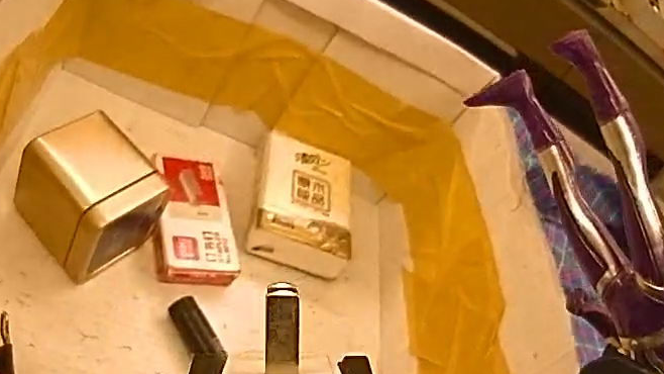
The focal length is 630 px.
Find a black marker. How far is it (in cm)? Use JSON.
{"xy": [196, 328], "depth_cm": 27.2}
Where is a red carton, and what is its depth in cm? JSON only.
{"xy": [196, 237], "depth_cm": 29.8}
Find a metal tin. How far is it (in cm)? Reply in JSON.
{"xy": [88, 196], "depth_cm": 24.4}
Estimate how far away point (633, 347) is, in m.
0.120
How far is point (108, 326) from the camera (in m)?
0.265
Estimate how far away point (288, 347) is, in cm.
11.4
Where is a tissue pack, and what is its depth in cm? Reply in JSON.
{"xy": [302, 206], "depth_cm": 32.8}
